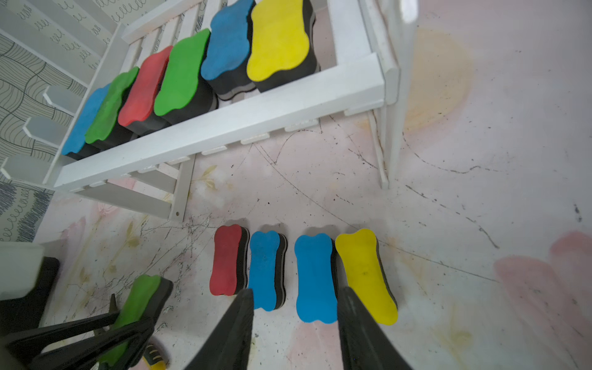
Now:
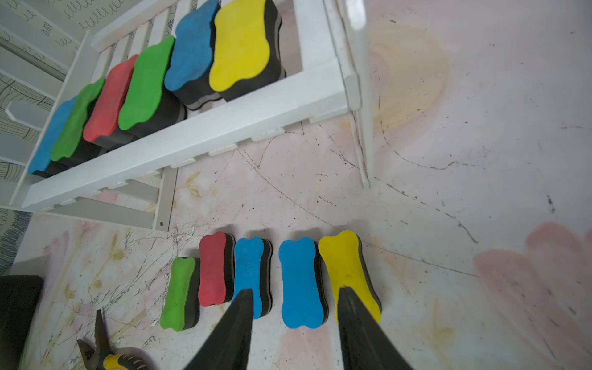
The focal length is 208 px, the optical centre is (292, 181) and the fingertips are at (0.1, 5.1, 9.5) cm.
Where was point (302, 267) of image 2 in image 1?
[318, 262]
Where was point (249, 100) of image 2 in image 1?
[285, 91]
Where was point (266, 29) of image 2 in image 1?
[304, 23]
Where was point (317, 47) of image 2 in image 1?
[352, 42]
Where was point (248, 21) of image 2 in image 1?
[286, 16]
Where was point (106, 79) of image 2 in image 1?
[140, 68]
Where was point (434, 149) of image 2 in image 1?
[455, 153]
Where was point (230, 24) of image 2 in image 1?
[267, 18]
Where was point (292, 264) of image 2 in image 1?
[308, 259]
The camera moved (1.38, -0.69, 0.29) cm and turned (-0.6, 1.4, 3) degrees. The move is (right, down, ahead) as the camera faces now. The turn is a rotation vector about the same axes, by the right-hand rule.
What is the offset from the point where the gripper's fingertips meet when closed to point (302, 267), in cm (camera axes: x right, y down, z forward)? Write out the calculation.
Same point in image 1: (318, 262)
Lens distortion: small
Without the rotation = (318, 262) rotated by (0.6, -1.4, -3) degrees = (317, 258)
Disparity in x = 317 - 302 = 15 px
Pixels from centre = 317 - 292 = 25 px
Depth = (focal length * move right - pixels from centre * move ahead) / disparity = (208 * 1.38 - 25 * 0.29) / 15 = (287.04 - 7.25) / 15 = 279.79 / 15 = 18.7 cm
Right of the camera ~ 0.9 cm
Down from the camera ~ 7.3 cm
Offset = (right, down, depth) - fingertips = (0.9, 7.3, 18.7) - (0.1, 5.1, 9.5) = (0.8, 2.2, 9.2) cm
Between the fingers? no
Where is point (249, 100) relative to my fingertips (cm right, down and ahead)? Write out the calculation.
Same point in image 1: (285, 91)
Lens distortion: small
Without the rotation = (285, 91) rotated by (0.6, -1.4, -3) degrees = (275, 89)
Disparity in x = 275 - 249 = 26 px
Pixels from centre = 275 - 292 = -17 px
Depth = (focal length * move right - pixels from centre * move ahead) / disparity = (208 * 1.38 - (-17) * 0.29) / 26 = (287.04 - (-4.93)) / 26 = 291.97 / 26 = 11.2 cm
Right of the camera ~ -2.3 cm
Down from the camera ~ -4.1 cm
Offset = (right, down, depth) - fingertips = (-2.3, -4.1, 11.2) - (0.1, 5.1, 9.5) = (-2.4, -9.2, 1.7) cm
Between the fingers? no
